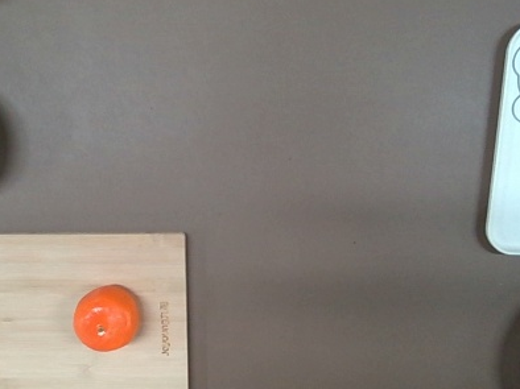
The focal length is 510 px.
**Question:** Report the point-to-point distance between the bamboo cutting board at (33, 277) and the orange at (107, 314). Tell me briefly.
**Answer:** Approximately 12.0 cm.

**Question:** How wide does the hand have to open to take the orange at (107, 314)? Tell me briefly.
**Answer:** 7.4 cm wide.

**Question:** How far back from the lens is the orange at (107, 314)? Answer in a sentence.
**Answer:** It's roughly 57.4 cm from the lens.

